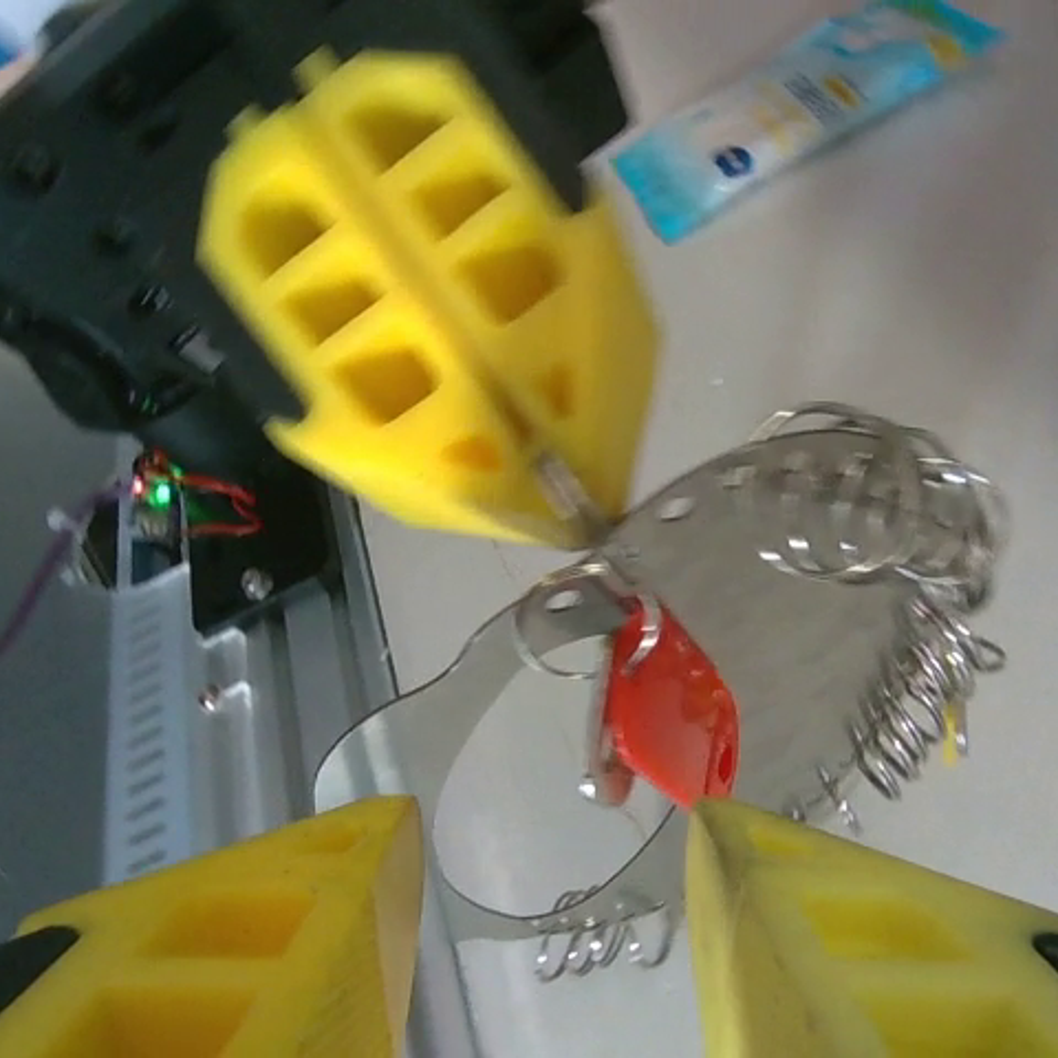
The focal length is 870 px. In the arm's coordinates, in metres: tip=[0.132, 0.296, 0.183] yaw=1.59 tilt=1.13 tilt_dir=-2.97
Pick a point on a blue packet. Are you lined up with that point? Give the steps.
Blue packet: at (787, 100)
Going straight down, the gripper lands at: (762, 1029)
Offset right in the image ≈ 0.072 m
Offset up in the image ≈ 0.389 m
Image right, in the arm's axes = (cos(yaw), sin(yaw)) = (cos(1.59), sin(1.59)) = (-0.019, 1.000)
Image up, in the arm's axes = (-sin(yaw), cos(yaw)) = (-1.000, -0.019)
Move = offset right × image right + offset up × image up = 0.072 × (-0.019, 1.000) + 0.389 × (-1.000, -0.019) = (-0.390, 0.065) m
Goal = tip + move = (0.132, 0.296) + (-0.390, 0.065) = (-0.258, 0.361) m
Length of the move = √((-0.390)² + 0.065²) = 0.395 m
Lined up (within 0.02 m)? 0.395 ≥ 0.02, so no
